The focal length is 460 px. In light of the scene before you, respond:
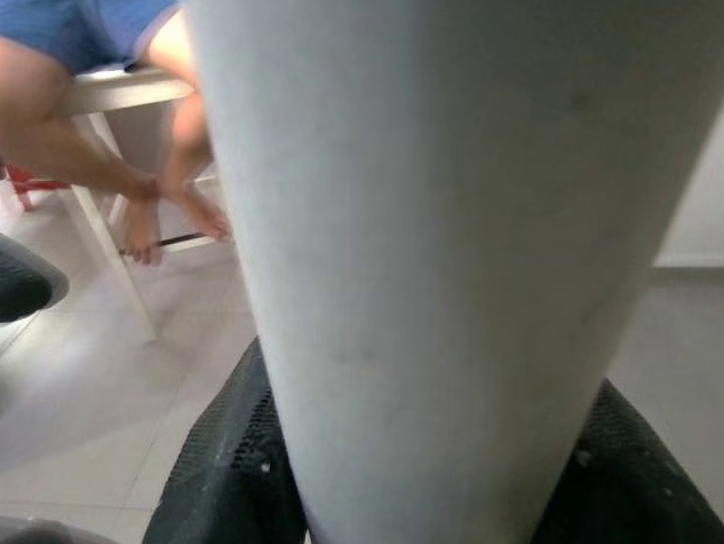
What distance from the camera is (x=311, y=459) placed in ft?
0.198

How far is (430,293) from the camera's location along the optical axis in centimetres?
5.1

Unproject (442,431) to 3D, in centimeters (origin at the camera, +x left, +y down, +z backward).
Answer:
(-1.1, 2.1, -6.0)

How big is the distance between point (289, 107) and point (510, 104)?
0.021 m

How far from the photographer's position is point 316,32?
0.136ft

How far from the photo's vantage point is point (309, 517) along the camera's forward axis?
71 mm

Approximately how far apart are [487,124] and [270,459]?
4.9 centimetres

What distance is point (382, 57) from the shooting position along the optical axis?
4.1 centimetres

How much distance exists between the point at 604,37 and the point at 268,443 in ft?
0.194

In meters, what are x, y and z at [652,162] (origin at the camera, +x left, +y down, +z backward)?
(-0.030, -0.011, -0.047)

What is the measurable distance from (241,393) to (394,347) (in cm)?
2.7

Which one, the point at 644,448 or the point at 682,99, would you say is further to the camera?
the point at 644,448

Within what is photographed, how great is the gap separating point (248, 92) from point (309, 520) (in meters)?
0.062

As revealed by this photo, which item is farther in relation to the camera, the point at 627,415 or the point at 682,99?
the point at 627,415

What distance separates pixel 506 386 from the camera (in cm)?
5.7

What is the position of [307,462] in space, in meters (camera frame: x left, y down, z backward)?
(0.007, 0.025, -0.061)

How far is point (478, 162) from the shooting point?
0.044m

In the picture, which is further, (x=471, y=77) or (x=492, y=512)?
(x=492, y=512)

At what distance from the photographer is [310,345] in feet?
0.190

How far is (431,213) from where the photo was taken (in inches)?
1.83
